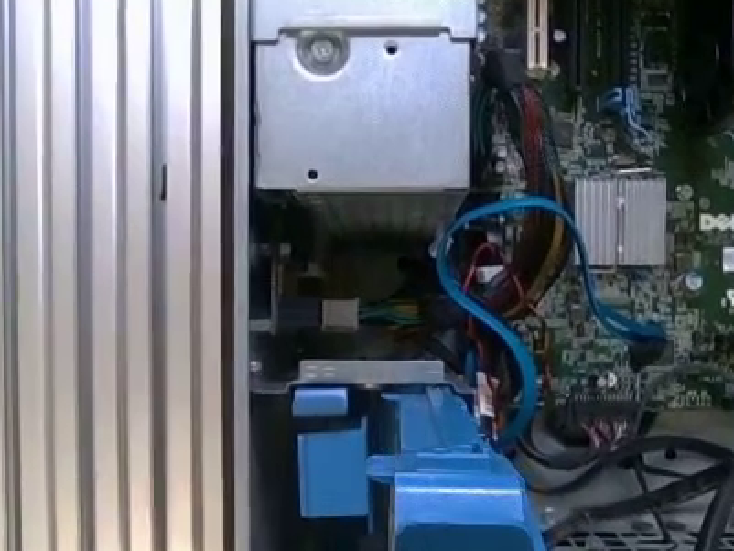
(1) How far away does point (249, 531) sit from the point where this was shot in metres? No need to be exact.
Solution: 0.20 meters
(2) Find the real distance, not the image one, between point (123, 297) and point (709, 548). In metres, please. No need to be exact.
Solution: 0.29 meters
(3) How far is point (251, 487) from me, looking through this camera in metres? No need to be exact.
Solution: 0.21 meters
